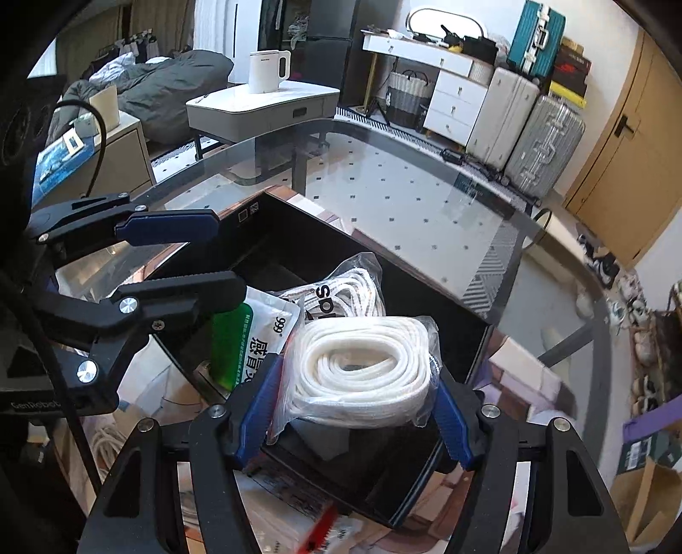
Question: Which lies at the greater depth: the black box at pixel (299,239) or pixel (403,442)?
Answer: the black box at pixel (299,239)

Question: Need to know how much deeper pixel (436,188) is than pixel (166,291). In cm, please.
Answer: 30.0 centimeters

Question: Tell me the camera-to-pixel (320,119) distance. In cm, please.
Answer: 47.2 centimeters

